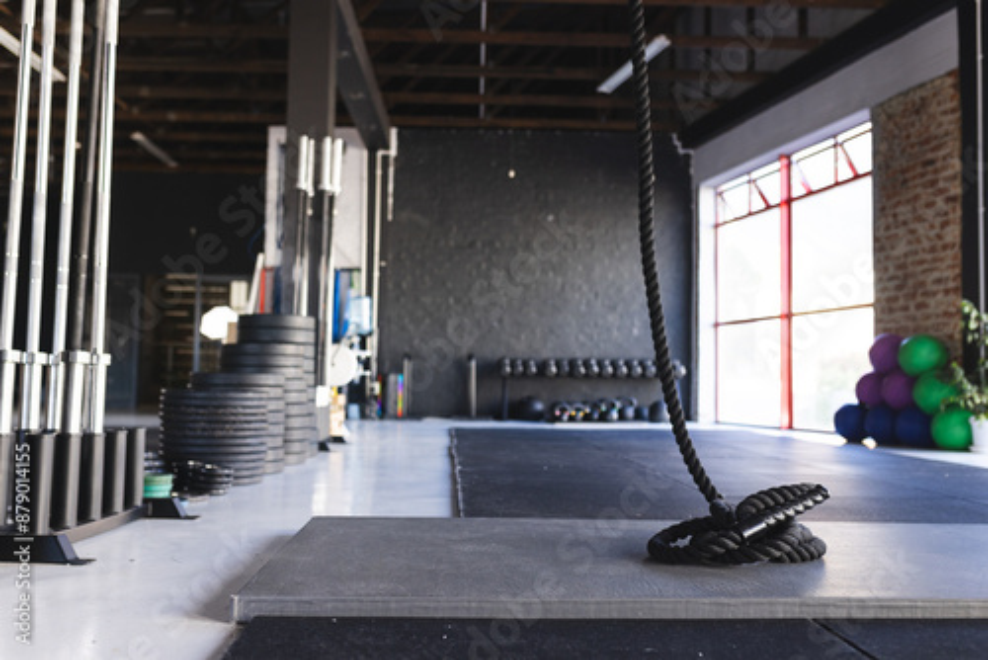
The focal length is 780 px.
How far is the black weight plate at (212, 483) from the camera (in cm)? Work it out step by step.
Edges: (190, 483), (232, 481)
True span ≈ 18.9 cm
Apparent span = sqrt((232 - 190)^2 + (483 - 481)^2) = 42 px
Depth = focal length * true span / apparent span = 780 * 18.9 / 42 = 351.0 cm
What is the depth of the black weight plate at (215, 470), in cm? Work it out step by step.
Edges: (203, 467), (234, 472)
True span ≈ 14.1 cm
Apparent span = sqrt((234 - 203)^2 + (472 - 467)^2) = 31 px
Depth = focal length * true span / apparent span = 780 * 14.1 / 31 = 354.8 cm
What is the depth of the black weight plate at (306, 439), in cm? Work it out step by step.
Edges: (284, 438), (318, 437)
True span ≈ 21.4 cm
Apparent span = sqrt((318 - 284)^2 + (438 - 437)^2) = 34 px
Depth = focal length * true span / apparent span = 780 * 21.4 / 34 = 490.9 cm
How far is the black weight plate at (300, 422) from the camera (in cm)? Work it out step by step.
Edges: (285, 421), (316, 421)
True span ≈ 19.8 cm
Apparent span = 316 - 285 = 31 px
Depth = focal length * true span / apparent span = 780 * 19.8 / 31 = 498.2 cm
